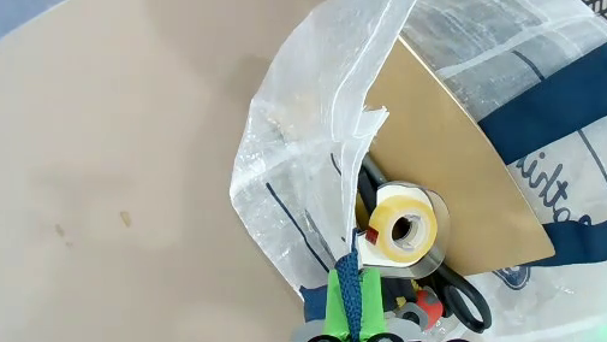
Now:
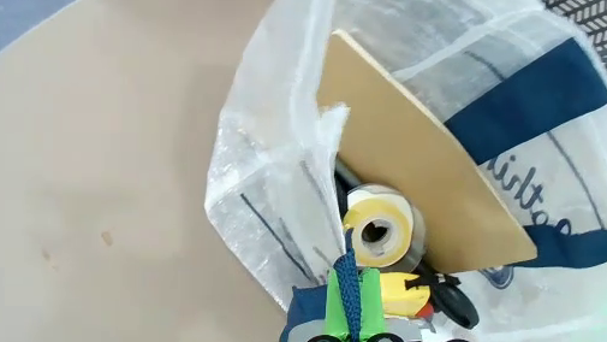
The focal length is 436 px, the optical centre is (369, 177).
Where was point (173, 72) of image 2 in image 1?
[200, 58]
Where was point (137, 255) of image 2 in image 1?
[151, 239]
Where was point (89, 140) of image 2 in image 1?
[111, 119]
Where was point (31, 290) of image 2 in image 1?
[40, 267]
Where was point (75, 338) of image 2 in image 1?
[81, 318]
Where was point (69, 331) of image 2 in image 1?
[75, 310]
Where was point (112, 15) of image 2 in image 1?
out of view
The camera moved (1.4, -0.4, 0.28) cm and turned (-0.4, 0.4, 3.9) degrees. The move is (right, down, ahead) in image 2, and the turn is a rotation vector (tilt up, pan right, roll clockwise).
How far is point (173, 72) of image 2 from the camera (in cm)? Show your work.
In image 1: (200, 58)
Lens distortion: too large to triangulate
Depth ≈ 32.9 cm
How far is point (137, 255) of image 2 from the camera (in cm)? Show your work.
In image 1: (151, 239)
Lens distortion: too large to triangulate
Depth ≈ 30.8 cm
